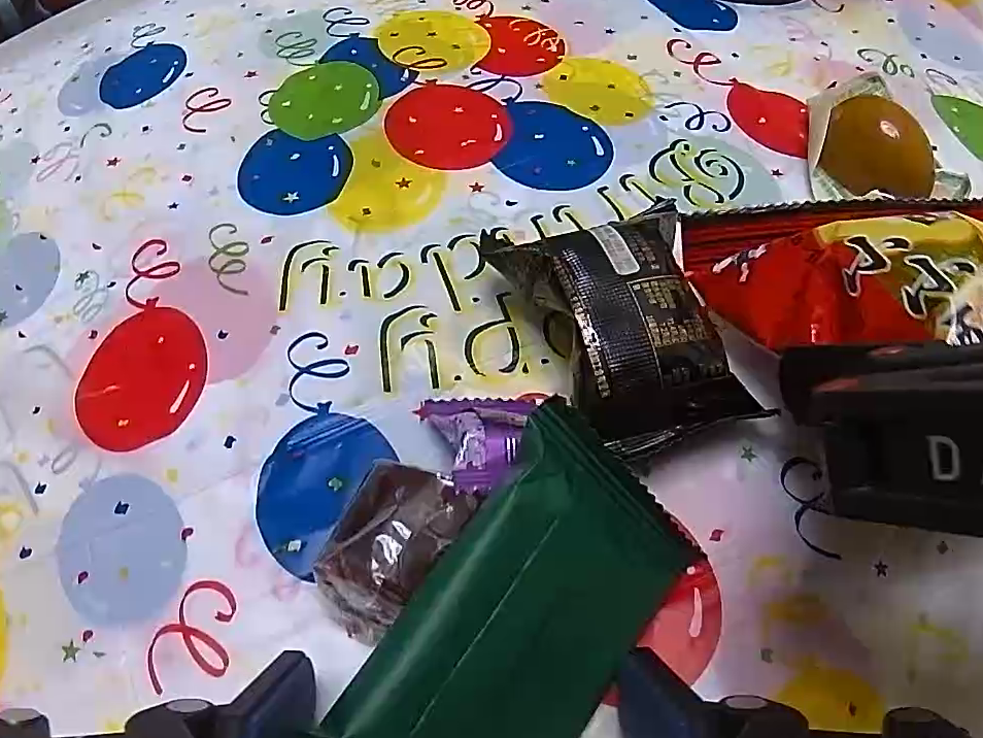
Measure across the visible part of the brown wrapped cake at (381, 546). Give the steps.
Real size ≈ 3.7 cm
Endpoints: (334, 611), (436, 473)
Size in the image = sqrt((436 - 334)^2 + (611 - 473)^2) = 172 px
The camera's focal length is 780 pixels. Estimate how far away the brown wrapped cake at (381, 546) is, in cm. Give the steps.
Depth = focal length * real size / size in the image = 780 * 3.7 / 172 = 16.8 cm
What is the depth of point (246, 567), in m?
0.181
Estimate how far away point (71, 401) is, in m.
0.208
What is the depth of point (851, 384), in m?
0.107
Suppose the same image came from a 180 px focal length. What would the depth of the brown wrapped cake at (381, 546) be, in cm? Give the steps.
Depth = focal length * real size / size in the image = 180 * 3.7 / 172 = 3.9 cm
